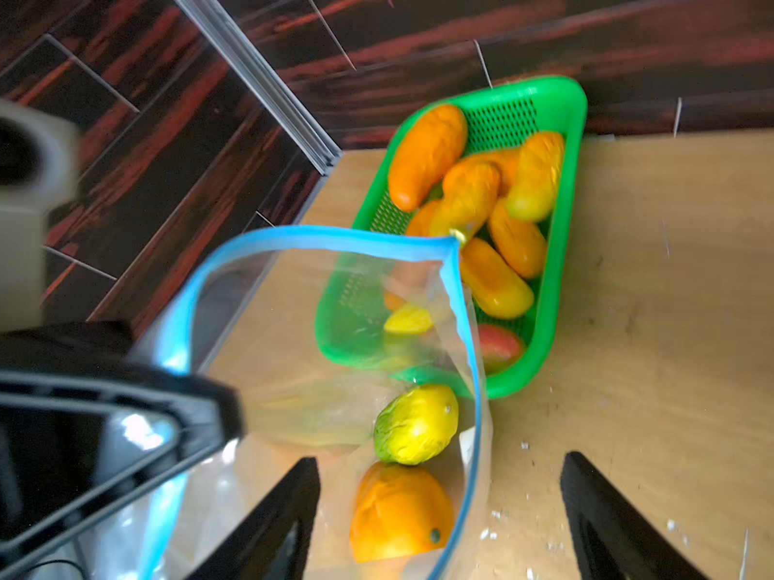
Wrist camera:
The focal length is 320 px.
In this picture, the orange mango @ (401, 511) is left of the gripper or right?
Left!
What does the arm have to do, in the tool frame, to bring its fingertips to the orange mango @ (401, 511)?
Left by 0.025 m, then down by 0.162 m, then forward by 0.086 m
